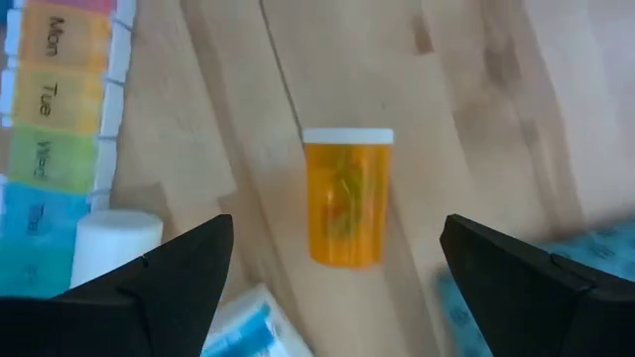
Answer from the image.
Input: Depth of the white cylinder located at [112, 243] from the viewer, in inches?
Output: Approximately 6.7 in.
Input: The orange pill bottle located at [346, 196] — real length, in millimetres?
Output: Approximately 71 mm.
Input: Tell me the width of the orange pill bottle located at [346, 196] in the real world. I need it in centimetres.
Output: Approximately 4.1 cm.
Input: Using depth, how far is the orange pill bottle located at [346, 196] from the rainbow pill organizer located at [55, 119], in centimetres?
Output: Approximately 16.5 cm.
